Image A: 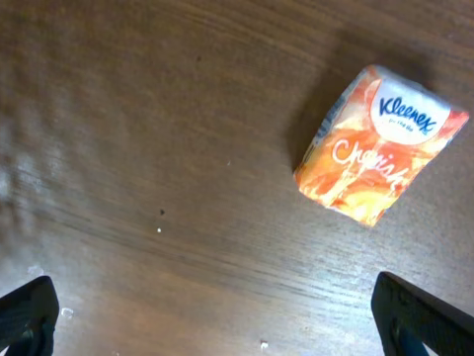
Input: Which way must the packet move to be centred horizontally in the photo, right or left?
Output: left
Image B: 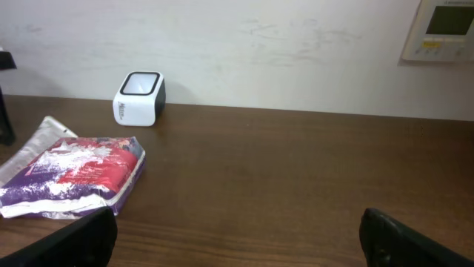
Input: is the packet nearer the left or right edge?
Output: left
